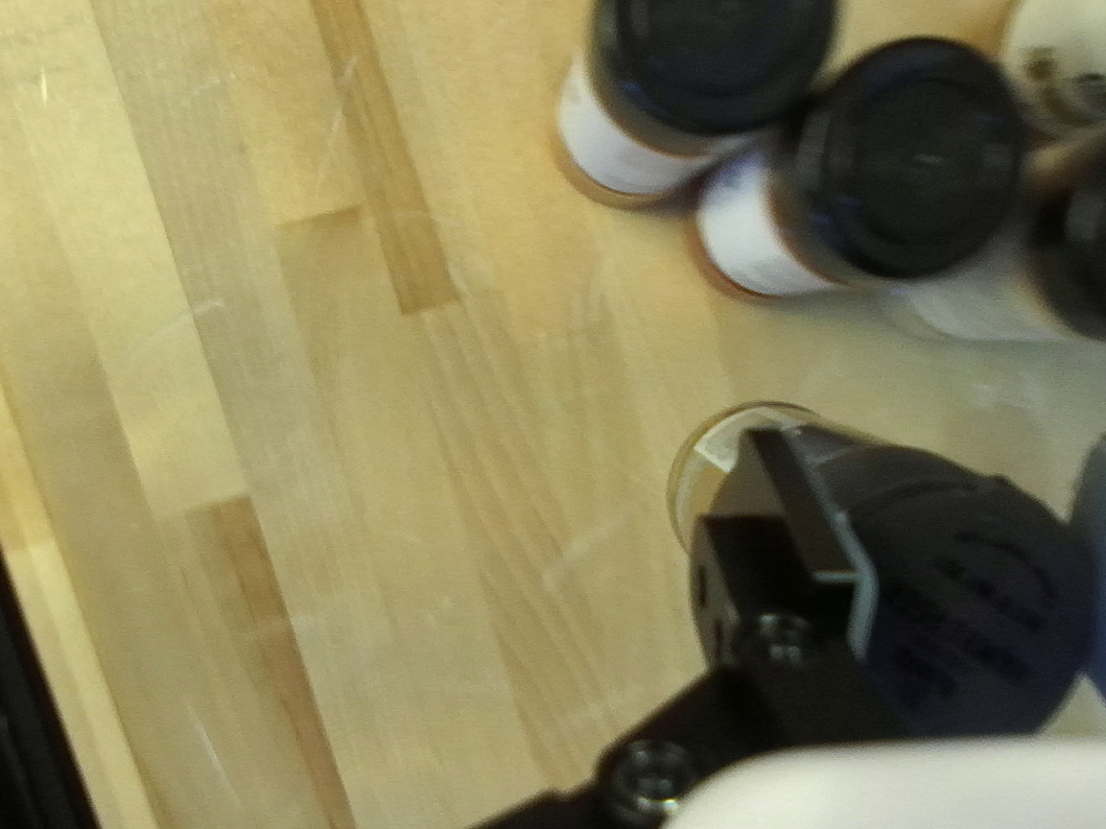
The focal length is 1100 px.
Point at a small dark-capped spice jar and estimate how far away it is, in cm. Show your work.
Position in the image: (863, 199)
Opposite edges: (805, 112), (932, 275)
Apparent size = √((932 − 805)² + (275 − 112)²) = 207 px
Real size ≈ 3.9 cm
Distance from the camera = focal length × real size ÷ apparent size = 1100 × 3.9 ÷ 207 = 20.7 cm
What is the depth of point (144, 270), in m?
0.303
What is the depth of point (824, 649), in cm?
11.3
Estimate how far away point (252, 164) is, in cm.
30.0
